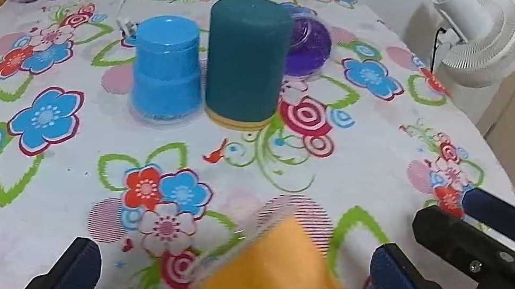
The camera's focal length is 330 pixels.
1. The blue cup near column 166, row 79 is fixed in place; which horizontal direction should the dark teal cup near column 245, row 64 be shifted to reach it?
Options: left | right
left
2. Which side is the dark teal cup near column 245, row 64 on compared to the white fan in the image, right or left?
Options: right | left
left
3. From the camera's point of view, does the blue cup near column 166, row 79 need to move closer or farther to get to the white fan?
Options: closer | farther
farther
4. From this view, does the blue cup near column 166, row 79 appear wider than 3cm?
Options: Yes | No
Yes
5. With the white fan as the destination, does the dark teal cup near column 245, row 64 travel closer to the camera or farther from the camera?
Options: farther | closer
farther
